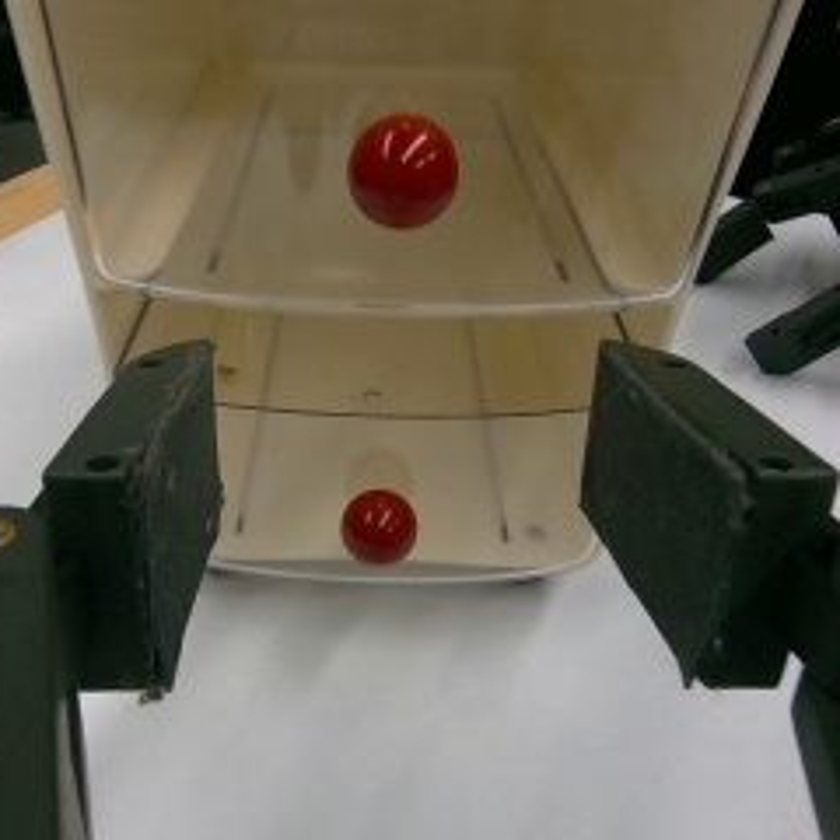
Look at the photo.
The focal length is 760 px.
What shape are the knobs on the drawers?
The knobs are round, like balls.
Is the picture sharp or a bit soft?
A bit soft and grainy.
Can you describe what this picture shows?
A gripper's two dark jaws are open in front of a cream-coloured drawer unit with shiny red knobs, standing on a white surface.
